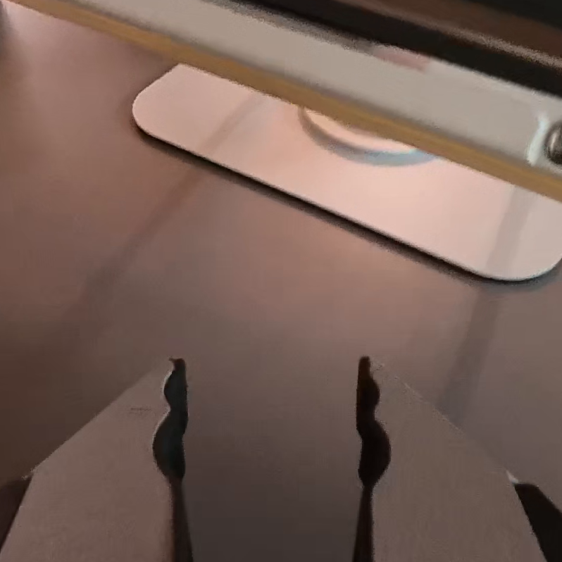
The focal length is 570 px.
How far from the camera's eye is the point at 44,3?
0.762 ft

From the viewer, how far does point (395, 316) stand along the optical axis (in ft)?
0.757

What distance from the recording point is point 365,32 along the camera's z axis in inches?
7.16

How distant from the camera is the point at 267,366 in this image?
0.695 ft

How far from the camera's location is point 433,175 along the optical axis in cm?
29.0

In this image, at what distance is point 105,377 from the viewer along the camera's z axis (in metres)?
0.206

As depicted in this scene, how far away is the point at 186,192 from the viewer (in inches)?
11.14

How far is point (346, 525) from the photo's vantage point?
0.549 ft

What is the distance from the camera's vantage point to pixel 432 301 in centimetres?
23.8
